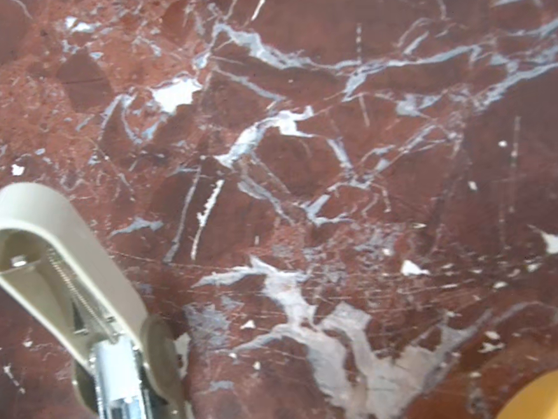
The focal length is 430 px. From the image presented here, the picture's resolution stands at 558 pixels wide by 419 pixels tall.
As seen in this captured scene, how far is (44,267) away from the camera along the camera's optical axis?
0.375 feet

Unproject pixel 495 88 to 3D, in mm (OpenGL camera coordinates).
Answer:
(81, 42, -170)

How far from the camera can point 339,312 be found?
5.97 inches

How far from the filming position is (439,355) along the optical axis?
0.468 ft

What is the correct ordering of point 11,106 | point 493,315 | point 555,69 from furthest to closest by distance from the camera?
1. point 11,106
2. point 555,69
3. point 493,315

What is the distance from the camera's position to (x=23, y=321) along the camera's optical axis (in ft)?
0.547

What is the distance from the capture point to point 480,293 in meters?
0.148

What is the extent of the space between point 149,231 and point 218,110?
2.18 inches

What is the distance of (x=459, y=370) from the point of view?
0.461ft

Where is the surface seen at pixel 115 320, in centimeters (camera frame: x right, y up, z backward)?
(-5.2, -3.3, -13.2)

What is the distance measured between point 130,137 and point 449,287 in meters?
0.139

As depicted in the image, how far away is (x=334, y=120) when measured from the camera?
175 mm

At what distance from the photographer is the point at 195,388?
0.491 ft

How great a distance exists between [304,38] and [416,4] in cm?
4.7

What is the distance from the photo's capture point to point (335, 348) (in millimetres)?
148

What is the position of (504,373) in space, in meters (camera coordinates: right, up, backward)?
(0.072, -0.050, -0.139)

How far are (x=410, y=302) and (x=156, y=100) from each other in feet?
0.429

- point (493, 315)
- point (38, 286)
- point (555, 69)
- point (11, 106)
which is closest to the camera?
point (38, 286)

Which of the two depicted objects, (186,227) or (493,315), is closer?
(493,315)

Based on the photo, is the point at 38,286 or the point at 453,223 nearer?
the point at 38,286

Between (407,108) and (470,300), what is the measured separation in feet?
0.234

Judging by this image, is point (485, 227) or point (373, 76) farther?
point (373, 76)
